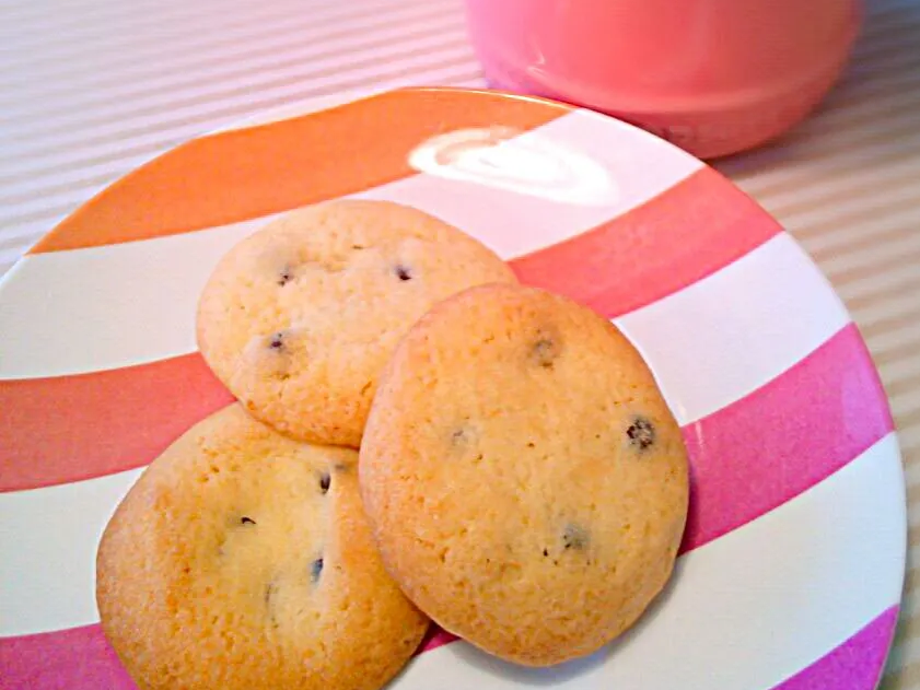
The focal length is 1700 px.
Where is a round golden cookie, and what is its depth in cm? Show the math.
Pixel: (525, 474)
Edges: (475, 288), (569, 658)
Span in pixels = √((569 − 475)² + (658 − 288)²) = 382 px
Real span ≈ 5.7 cm
Depth = focal length × real span / span in pixels = 1700 × 5.7 / 382 = 25.4 cm
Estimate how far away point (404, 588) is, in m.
0.25
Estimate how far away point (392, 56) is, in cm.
36.2
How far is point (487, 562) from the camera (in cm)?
24.5
